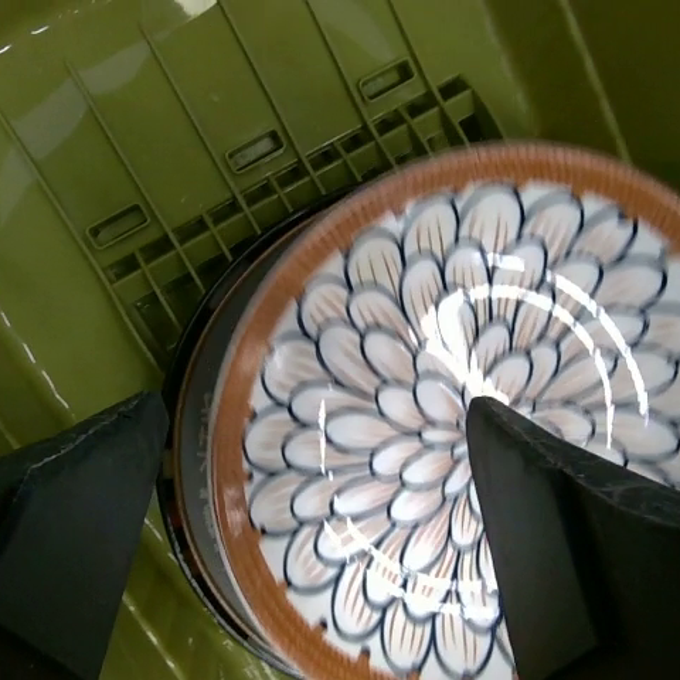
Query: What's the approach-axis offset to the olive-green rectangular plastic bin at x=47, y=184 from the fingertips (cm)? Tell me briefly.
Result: Looks like 10.0 centimeters.
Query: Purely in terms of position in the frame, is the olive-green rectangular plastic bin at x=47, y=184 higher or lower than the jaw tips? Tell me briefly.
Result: In the frame, the olive-green rectangular plastic bin at x=47, y=184 appears higher than the jaw tips.
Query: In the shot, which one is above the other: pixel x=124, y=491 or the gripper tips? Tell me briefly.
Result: In the shot, the gripper tips are above pixel x=124, y=491.
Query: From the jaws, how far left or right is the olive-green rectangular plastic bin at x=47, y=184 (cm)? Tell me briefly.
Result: Best guess: 10.5 centimeters left.
